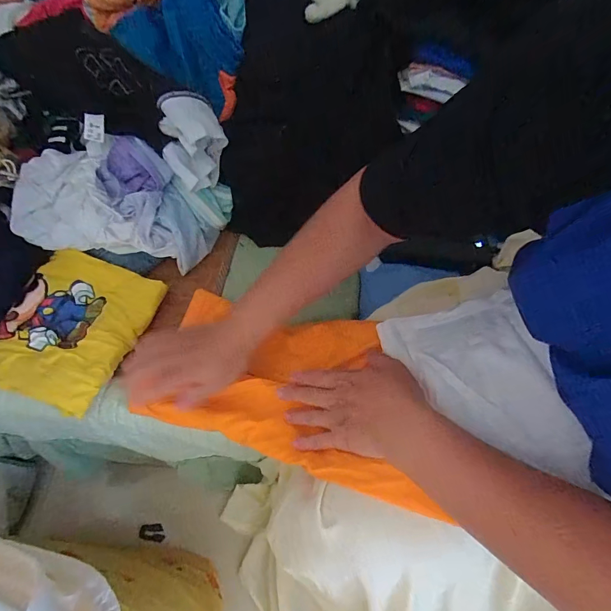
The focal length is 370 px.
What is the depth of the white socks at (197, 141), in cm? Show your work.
Edge pixels: (183, 91), (196, 191)
Actual size ≈ 13.8 cm
Apparent size = √((196 − 183)² + (191 − 91)²) = 101 px
Distance = focal length × actual size ÷ apparent size = 370 × 13.8 ÷ 101 = 50.6 cm
